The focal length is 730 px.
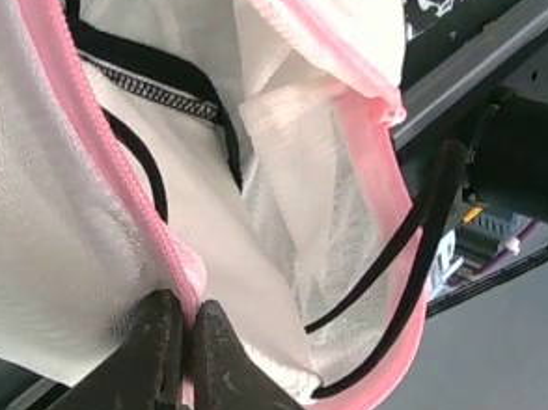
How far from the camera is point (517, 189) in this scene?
0.40 metres

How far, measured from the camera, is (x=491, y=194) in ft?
1.37

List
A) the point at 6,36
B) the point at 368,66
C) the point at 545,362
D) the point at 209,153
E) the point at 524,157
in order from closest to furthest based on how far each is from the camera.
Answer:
the point at 6,36, the point at 368,66, the point at 209,153, the point at 524,157, the point at 545,362

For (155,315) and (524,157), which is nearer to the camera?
(155,315)

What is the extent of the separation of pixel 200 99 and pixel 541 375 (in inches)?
19.34

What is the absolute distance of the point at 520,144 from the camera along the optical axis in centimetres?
39.6

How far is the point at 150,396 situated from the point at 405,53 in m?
0.32

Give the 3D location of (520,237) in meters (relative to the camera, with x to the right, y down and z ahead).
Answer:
(0.166, 0.022, 0.508)

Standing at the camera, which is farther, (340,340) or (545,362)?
(545,362)

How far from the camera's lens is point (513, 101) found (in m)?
0.41

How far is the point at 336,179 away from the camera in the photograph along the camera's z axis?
9.25 inches

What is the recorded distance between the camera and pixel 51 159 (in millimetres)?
124

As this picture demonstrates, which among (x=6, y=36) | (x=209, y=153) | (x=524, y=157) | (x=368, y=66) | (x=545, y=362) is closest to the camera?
(x=6, y=36)

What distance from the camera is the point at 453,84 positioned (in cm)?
40.6

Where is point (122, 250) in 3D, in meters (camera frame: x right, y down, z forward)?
(-0.027, 0.008, 0.129)

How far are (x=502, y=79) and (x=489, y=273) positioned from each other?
0.458 feet

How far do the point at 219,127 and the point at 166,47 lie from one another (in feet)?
0.13

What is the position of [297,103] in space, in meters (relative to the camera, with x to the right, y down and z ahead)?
(0.007, -0.033, 0.238)

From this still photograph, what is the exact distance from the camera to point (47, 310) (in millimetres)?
140

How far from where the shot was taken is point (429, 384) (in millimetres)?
499

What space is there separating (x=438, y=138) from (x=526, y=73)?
8.1 cm

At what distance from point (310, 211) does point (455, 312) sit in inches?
11.24
